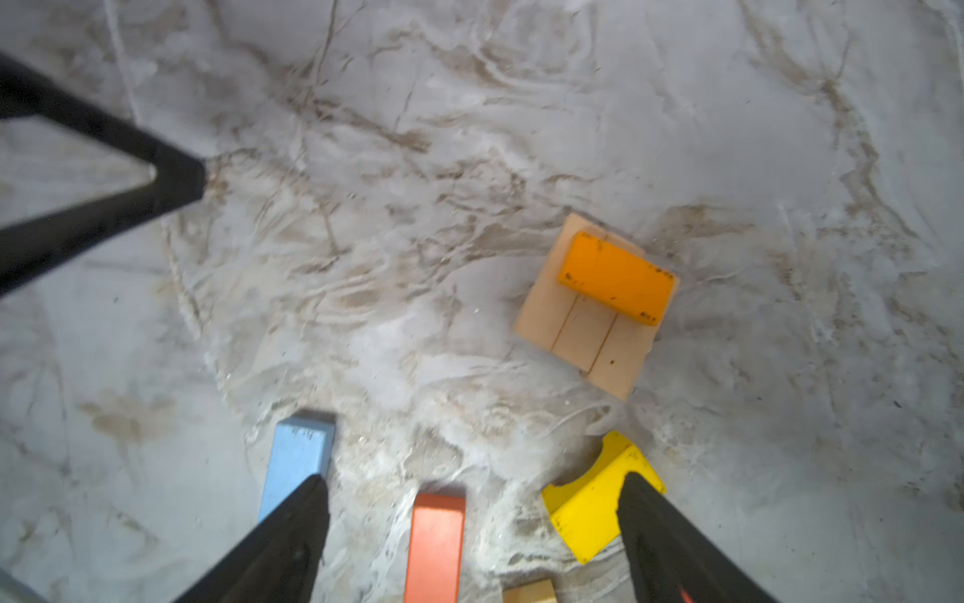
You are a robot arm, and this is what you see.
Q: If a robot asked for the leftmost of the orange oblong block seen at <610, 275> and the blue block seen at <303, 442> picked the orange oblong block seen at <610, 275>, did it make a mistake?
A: yes
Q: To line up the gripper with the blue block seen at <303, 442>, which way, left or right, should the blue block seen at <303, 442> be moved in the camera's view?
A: right
